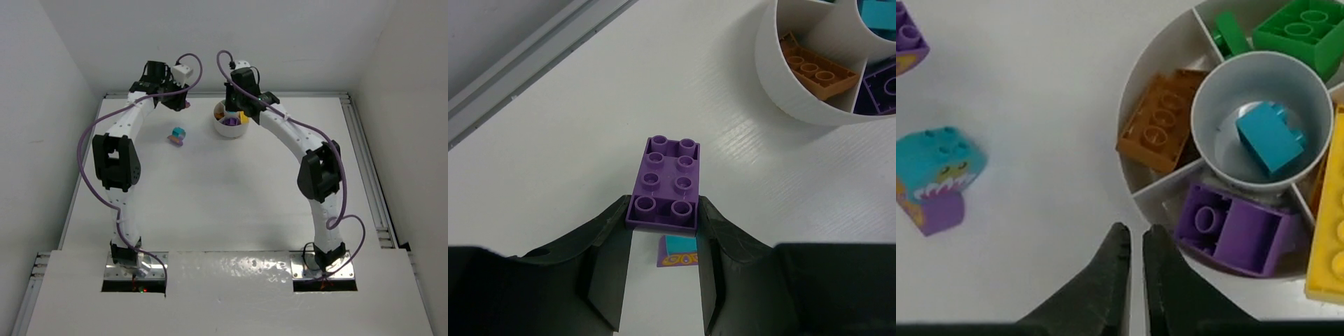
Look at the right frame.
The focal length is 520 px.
> How wide is the teal brick located at (1269, 135) where the fingers would close on it?
A: 70 millimetres
B: 22 millimetres
C: 39 millimetres
D: 126 millimetres
B: 22 millimetres
> What size is the teal brick located at (1269, 135) along its longest edge?
A: 19 millimetres
B: 87 millimetres
C: 53 millimetres
D: 32 millimetres
D: 32 millimetres
> Kindly provide the distance between the orange brick located at (1164, 116) and the purple block located at (1236, 228).
A: 69 millimetres
B: 196 millimetres
C: 116 millimetres
A: 69 millimetres
